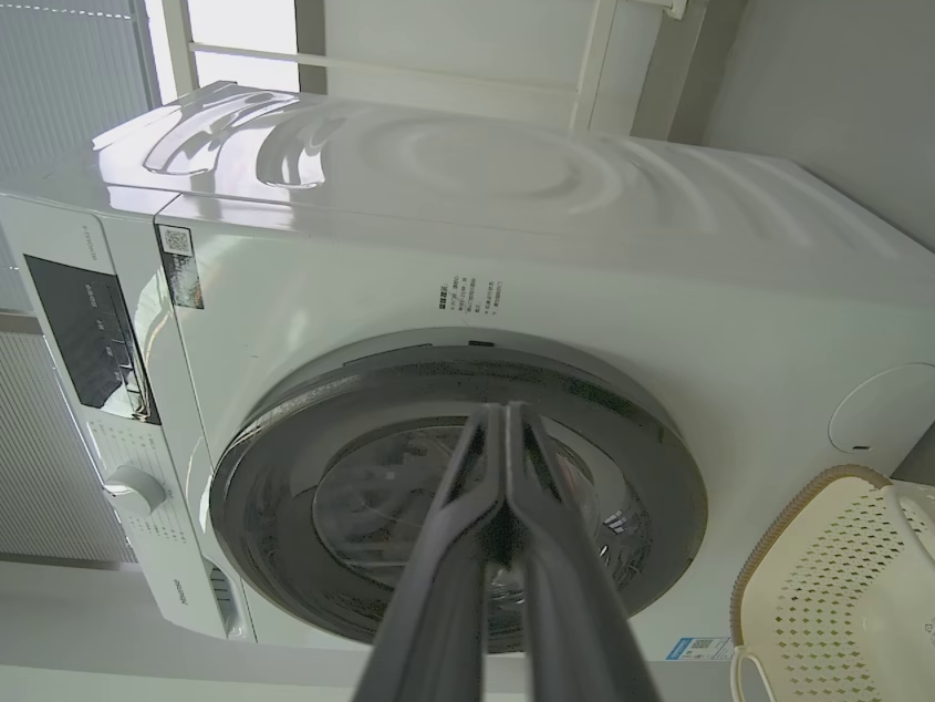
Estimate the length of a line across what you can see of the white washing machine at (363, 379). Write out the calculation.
Physical size ≈ 77.5 cm
Endpoints: (48, 337), (905, 452)
Size in pixels = √((905 - 48)² + (452 - 337)²) = 865 px
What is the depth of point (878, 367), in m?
0.448
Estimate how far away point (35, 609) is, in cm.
188.3
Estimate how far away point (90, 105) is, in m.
1.194
